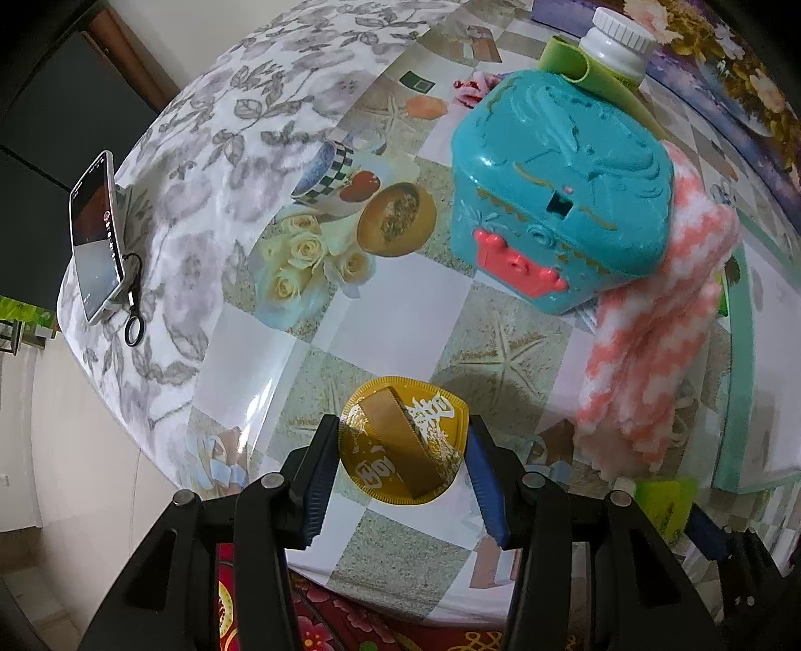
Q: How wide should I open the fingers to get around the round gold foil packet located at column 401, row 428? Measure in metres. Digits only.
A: 0.048
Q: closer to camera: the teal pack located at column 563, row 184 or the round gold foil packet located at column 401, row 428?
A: teal pack
